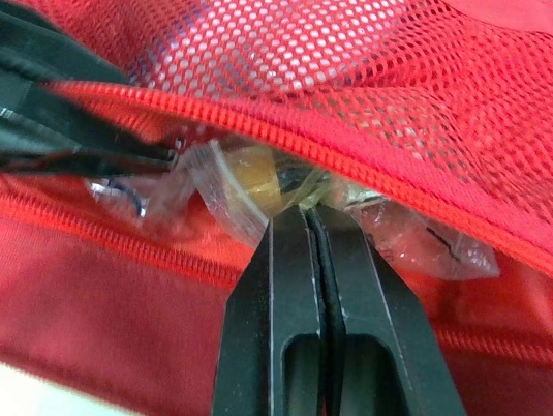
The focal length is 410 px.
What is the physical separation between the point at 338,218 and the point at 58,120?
0.06 metres

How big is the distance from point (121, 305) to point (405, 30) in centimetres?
11.0

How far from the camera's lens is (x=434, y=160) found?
0.09 m

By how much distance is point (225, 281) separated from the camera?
104mm

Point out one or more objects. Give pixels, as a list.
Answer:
- clear plastic packet (239,181)

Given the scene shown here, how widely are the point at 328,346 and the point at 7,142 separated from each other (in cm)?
7.0

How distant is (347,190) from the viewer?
0.318 feet

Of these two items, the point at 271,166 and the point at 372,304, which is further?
the point at 271,166

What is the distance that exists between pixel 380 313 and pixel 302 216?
0.085 feet

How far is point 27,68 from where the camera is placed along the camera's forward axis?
3.08 inches

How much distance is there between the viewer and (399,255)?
0.10 meters

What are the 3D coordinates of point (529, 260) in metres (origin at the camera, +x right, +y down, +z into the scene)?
(0.042, 0.009, 0.068)

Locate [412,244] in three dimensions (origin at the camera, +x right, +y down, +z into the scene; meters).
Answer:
(0.033, 0.009, 0.100)

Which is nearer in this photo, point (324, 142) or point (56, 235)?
point (324, 142)

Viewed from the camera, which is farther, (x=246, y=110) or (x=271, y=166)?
(x=271, y=166)

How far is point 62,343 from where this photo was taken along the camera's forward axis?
10.0 centimetres

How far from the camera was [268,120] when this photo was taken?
0.07m

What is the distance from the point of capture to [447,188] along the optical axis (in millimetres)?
70
